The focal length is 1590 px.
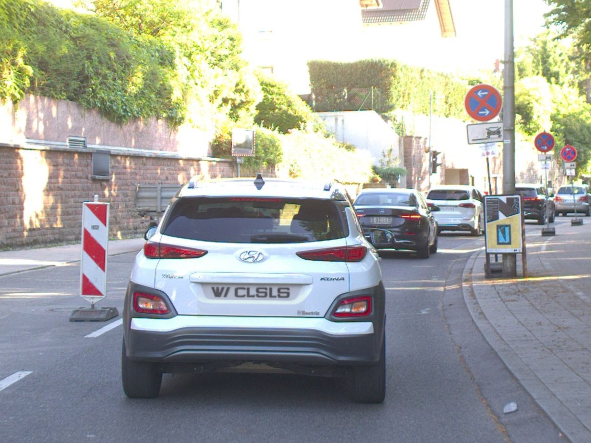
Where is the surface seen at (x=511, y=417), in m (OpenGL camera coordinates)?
(1.44, -1.30, -10.66)

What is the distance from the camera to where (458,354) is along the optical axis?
14808 mm

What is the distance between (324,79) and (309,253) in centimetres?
6887

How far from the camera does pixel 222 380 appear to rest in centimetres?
1057

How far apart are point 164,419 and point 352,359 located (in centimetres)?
133

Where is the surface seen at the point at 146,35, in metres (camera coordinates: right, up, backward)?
(-4.47, 5.54, -47.67)

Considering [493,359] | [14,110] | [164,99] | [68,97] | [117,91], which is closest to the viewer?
[493,359]

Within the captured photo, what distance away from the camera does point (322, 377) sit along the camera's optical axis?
10020 mm

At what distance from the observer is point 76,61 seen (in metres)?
40.1

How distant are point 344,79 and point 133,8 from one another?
28.4 m

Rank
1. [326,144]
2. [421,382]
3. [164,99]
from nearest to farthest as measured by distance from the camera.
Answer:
1. [421,382]
2. [164,99]
3. [326,144]

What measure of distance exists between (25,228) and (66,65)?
20.0 feet

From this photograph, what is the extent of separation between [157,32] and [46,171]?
17.5 meters

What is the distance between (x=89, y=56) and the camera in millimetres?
41109

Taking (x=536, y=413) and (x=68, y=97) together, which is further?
(x=68, y=97)

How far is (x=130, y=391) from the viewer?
10.5 meters

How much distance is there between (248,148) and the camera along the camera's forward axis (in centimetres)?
5400

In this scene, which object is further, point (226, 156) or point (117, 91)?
point (226, 156)

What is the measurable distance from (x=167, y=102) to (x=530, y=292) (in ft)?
90.7

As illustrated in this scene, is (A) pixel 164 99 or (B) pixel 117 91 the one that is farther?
(A) pixel 164 99

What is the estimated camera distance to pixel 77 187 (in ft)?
126

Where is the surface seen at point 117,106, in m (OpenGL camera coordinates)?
(-4.87, 3.12, -43.43)

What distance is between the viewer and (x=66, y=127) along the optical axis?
39614 mm
